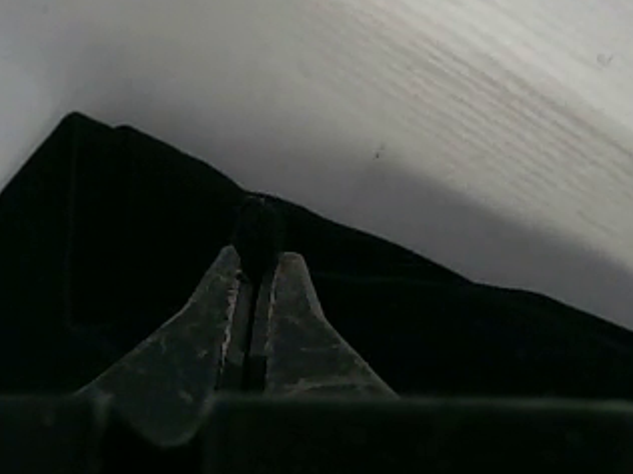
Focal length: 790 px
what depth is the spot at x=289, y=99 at 217 mm
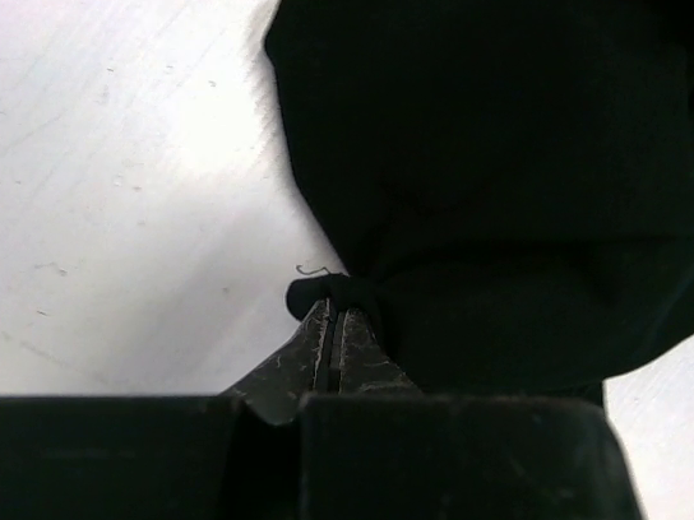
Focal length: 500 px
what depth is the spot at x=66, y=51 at 186 mm
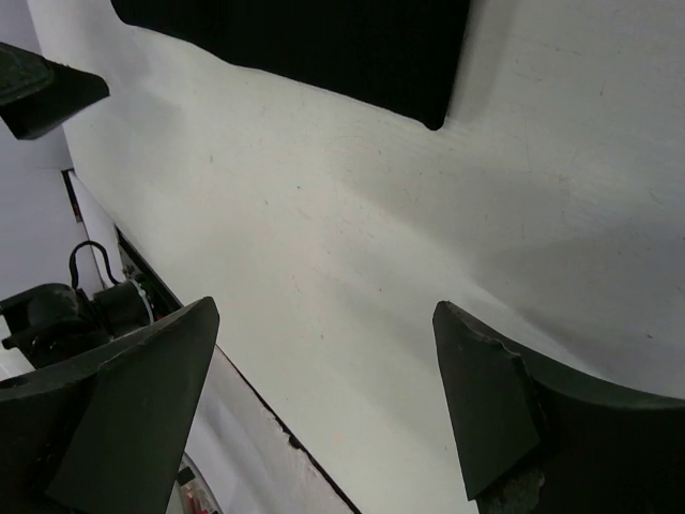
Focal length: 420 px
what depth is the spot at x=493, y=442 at 94 mm
